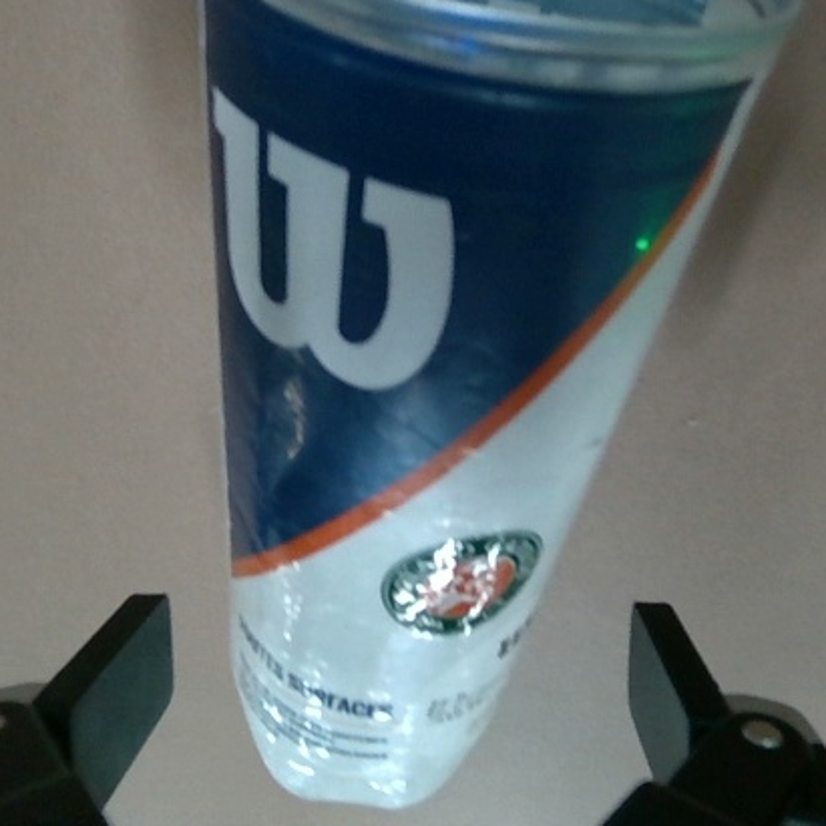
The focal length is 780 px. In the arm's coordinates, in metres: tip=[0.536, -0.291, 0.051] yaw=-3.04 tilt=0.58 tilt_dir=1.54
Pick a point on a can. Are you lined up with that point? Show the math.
Can: pixel (487, 77)
Where the gripper would land: (401, 646)
Error right in the picture ≈ 0.017 m
Error up in the picture ≈ 0.125 m
Picture right, in the arm's axes = (cos(yaw), sin(yaw)) = (cos(-3.04), sin(-3.04)) = (-0.995, -0.101)
Picture up, in the arm's axes = (-sin(yaw), cos(yaw)) = (0.101, -0.995)
Move = error right · picture right + error up · picture up = 0.017 · (-0.995, -0.101) + 0.125 · (0.101, -0.995) = (-0.004, -0.126) m
Goal = tip + move = (0.536, -0.291) + (-0.004, -0.126) = (0.532, -0.417) m
Distance to move = √((-0.004)² + (-0.126)²) = 0.126 m
Lined up (within 0.02 m)? 0.126 ≥ 0.02, so no
